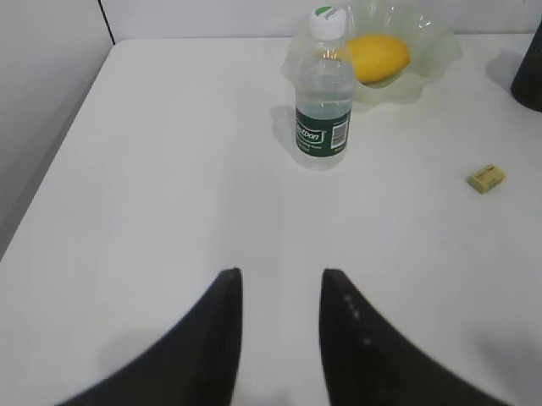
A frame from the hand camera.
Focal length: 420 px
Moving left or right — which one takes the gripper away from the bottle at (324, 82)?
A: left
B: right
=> A: left
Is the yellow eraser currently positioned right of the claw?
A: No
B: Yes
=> B: Yes
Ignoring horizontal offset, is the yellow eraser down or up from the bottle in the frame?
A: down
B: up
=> A: down
